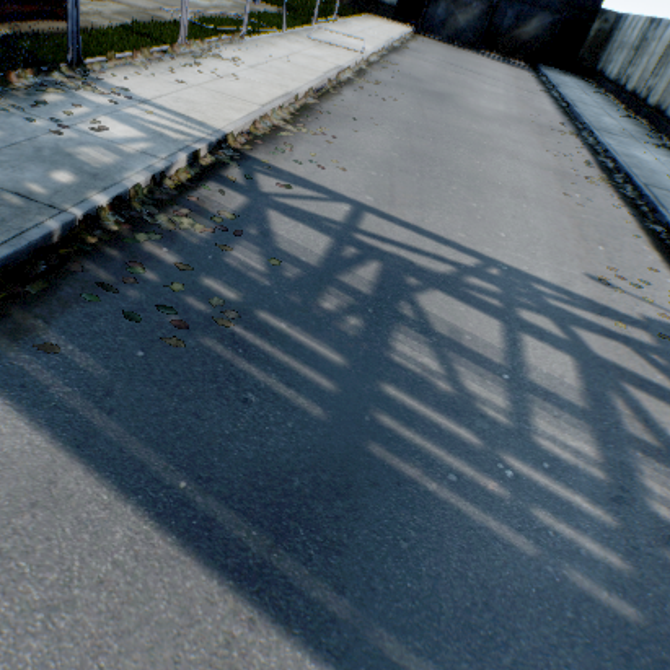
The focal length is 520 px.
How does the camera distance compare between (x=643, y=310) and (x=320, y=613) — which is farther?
(x=643, y=310)

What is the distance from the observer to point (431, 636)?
9.31ft

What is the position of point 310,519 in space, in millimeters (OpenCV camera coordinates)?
(-157, 1102, 3178)

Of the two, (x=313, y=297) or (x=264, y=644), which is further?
(x=313, y=297)

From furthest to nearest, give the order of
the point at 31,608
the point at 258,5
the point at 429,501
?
the point at 258,5
the point at 429,501
the point at 31,608

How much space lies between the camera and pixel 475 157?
11.0 meters

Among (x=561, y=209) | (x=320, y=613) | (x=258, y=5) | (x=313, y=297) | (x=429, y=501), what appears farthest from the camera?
(x=258, y=5)

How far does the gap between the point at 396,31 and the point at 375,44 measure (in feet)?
25.8

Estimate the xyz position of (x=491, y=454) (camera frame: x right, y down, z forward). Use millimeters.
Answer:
(1166, 888, 4062)

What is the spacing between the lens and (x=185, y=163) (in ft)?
22.0

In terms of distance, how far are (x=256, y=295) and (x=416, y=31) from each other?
33.3 meters

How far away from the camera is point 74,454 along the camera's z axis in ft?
10.0

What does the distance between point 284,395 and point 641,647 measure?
103 inches

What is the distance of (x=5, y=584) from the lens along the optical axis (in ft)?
7.95

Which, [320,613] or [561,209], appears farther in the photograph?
[561,209]

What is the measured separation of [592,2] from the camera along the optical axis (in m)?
29.8

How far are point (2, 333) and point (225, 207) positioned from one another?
316cm

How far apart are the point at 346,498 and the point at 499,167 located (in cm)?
935

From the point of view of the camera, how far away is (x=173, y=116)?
7.72 meters

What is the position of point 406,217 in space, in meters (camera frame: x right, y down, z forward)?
(0.99, -1.67, 7.40)

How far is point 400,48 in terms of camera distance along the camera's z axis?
23274mm

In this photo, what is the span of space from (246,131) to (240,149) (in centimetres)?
93

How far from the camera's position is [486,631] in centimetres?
295
